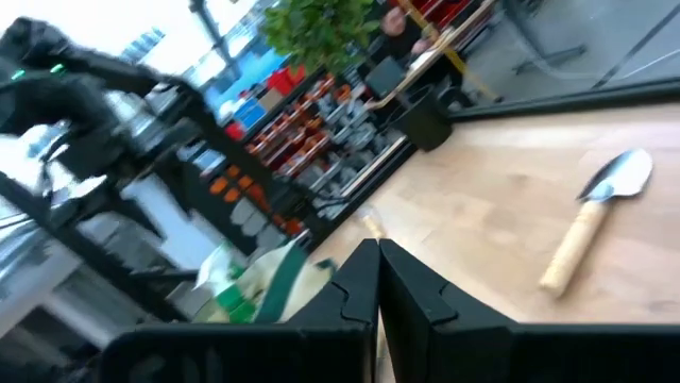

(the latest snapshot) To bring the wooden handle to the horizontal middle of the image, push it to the left.
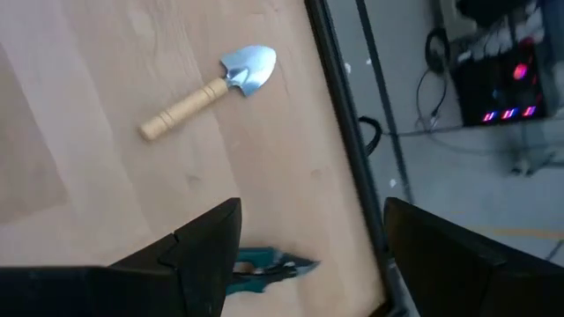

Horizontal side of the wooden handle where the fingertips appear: right
